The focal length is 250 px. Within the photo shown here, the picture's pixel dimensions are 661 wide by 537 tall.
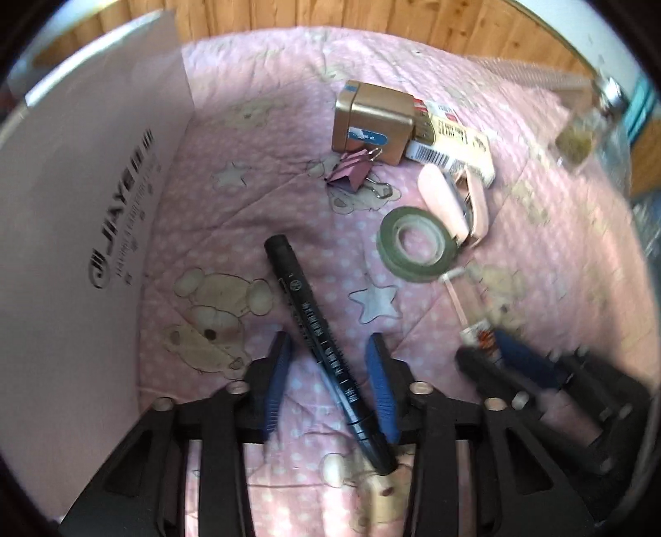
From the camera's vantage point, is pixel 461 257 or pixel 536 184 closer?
pixel 461 257

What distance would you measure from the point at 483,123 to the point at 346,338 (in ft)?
0.990

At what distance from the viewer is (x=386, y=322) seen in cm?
13.1

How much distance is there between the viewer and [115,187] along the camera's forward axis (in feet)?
0.297

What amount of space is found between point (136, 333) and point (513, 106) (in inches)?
22.42

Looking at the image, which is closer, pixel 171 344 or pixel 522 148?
pixel 171 344

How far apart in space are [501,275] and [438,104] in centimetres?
18.5

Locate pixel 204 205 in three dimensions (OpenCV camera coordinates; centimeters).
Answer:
(-8.1, -4.6, 15.1)

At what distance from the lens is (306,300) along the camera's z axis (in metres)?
0.121

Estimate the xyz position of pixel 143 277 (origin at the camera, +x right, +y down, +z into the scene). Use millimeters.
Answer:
(-113, 2, 128)

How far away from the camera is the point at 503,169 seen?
0.196 metres

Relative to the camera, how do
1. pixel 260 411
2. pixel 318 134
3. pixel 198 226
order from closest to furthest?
1. pixel 260 411
2. pixel 198 226
3. pixel 318 134

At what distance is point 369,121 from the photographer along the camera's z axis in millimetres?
144

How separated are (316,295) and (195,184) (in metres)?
0.119

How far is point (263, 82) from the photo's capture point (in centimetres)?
21.9

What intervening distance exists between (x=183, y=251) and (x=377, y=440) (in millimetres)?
148

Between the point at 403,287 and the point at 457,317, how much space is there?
3.8 cm

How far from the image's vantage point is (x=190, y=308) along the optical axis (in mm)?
125

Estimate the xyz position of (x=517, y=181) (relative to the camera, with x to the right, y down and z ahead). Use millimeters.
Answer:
(192, -93, 192)

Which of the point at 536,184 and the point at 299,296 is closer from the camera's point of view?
the point at 299,296

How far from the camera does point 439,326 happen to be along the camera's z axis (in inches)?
5.21

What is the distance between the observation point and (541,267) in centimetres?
15.5

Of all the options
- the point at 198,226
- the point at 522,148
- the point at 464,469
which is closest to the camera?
the point at 464,469
